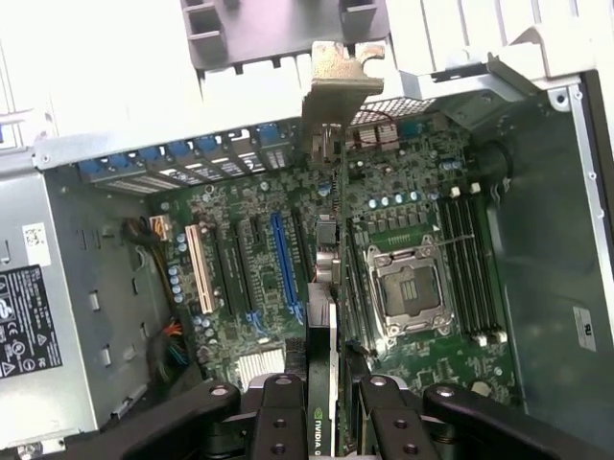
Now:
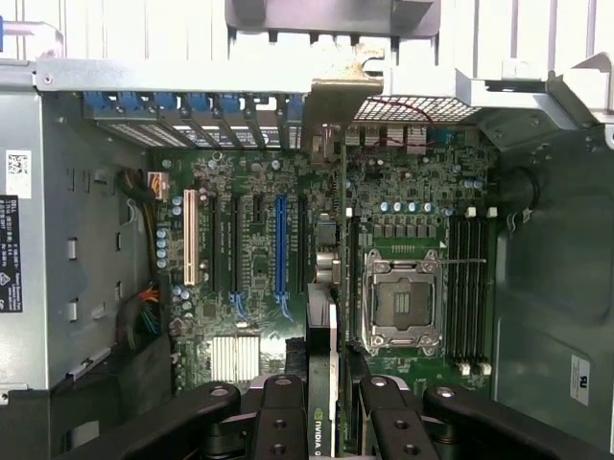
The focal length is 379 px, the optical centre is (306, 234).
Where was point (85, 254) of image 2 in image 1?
[107, 303]
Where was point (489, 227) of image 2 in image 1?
[476, 202]
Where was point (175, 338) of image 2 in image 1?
[204, 365]
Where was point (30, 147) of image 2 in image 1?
[41, 219]
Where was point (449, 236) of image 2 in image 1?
[440, 218]
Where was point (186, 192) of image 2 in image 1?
[188, 228]
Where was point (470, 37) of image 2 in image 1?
[421, 30]
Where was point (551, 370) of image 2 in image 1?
[558, 325]
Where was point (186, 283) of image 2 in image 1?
[204, 311]
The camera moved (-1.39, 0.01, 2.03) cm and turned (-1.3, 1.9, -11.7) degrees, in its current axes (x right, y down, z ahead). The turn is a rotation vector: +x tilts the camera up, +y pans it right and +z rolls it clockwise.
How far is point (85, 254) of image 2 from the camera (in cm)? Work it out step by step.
In image 1: (107, 303)
Lens distortion: small
Corrected for the turn = (107, 303) rotated by (1.3, -1.9, 11.7) degrees = (82, 252)
Shift in x = 82 - 85 = -3 px, too small to triangulate
Depth by eye ≈ 24.6 cm
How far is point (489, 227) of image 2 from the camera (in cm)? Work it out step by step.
In image 1: (476, 202)
Lens distortion: small
Corrected for the turn = (476, 202) rotated by (1.3, -1.9, 11.7) degrees = (465, 227)
Shift in x = 465 - 489 = -24 px
Pixels from centre = 465 - 306 = 159 px
Depth = (focal length × move right - pixels from centre × move ahead) / shift = (379 × (-1.39) - 159 × 2.03) / (-24) = (-526.81 - 322.77) / (-24) = -849.58 / (-24) = 35.4 cm
